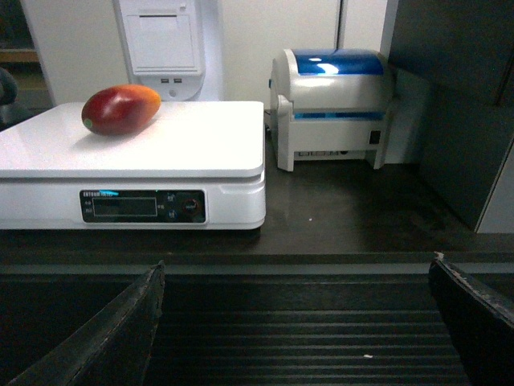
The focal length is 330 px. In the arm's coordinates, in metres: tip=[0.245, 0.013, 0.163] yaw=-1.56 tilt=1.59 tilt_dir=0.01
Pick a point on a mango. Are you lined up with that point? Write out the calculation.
Mango: pixel (121, 109)
Spot straight below the gripper: below the image
Error right in the image ≈ -0.183 m
Error up in the image ≈ 0.310 m
Image right, in the arm's axes = (cos(yaw), sin(yaw)) = (cos(-1.56), sin(-1.56)) = (0.011, -1.000)
Image up, in the arm's axes = (-sin(yaw), cos(yaw)) = (1.000, 0.011)
Move = error right × image right + error up × image up = -0.183 × (0.011, -1.000) + 0.310 × (1.000, 0.011) = (0.308, 0.186) m
Target = tip + move = (0.245, 0.013) + (0.308, 0.186) = (0.553, 0.199) m
Distance to move = √(0.308² + 0.186²) = 0.360 m
Lined up (within 0.02 m)? 0.360 ≥ 0.02, so no
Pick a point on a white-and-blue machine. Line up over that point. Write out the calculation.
White-and-blue machine: pixel (333, 105)
Spot straight below the gripper: below the image
Error right in the image ≈ 0.088 m
Error up in the image ≈ 0.404 m
Image right, in the arm's axes = (cos(yaw), sin(yaw)) = (cos(-1.56), sin(-1.56)) = (0.011, -1.000)
Image up, in the arm's axes = (-sin(yaw), cos(yaw)) = (1.000, 0.011)
Move = error right × image right + error up × image up = 0.088 × (0.011, -1.000) + 0.404 × (1.000, 0.011) = (0.405, -0.084) m
Target = tip + move = (0.245, 0.013) + (0.405, -0.084) = (0.650, -0.071) m
Distance to move = √(0.405² + (-0.084)²) = 0.414 m
Already lined up (within 0.02 m)? 0.414 ≥ 0.02, so no
